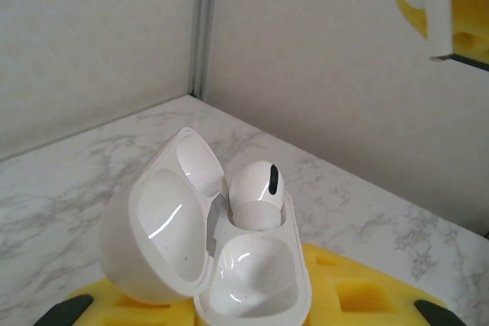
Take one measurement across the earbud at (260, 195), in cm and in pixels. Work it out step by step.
Physical size ~ 1.4 cm
Opposite edges: (229, 195), (283, 195)
Apparent size = 283 - 229 = 54 px
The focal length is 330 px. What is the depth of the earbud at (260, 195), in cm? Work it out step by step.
Depth = focal length * physical size / apparent size = 330 * 1.4 / 54 = 8.6 cm
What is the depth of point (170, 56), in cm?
77.4
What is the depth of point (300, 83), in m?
0.731
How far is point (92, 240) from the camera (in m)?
0.428
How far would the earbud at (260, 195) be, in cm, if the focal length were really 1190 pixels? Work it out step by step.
Depth = focal length * physical size / apparent size = 1190 * 1.4 / 54 = 30.9 cm
